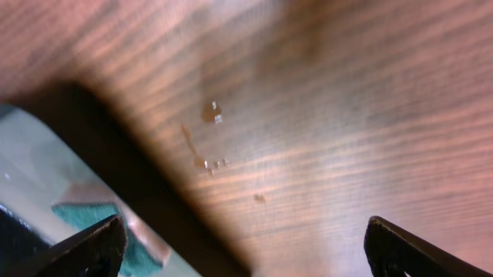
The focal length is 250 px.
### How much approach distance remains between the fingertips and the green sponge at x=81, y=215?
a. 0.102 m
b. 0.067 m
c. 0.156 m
a. 0.102 m

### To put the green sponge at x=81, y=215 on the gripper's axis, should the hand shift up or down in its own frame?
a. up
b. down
b. down

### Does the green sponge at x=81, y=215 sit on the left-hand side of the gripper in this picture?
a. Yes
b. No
a. Yes

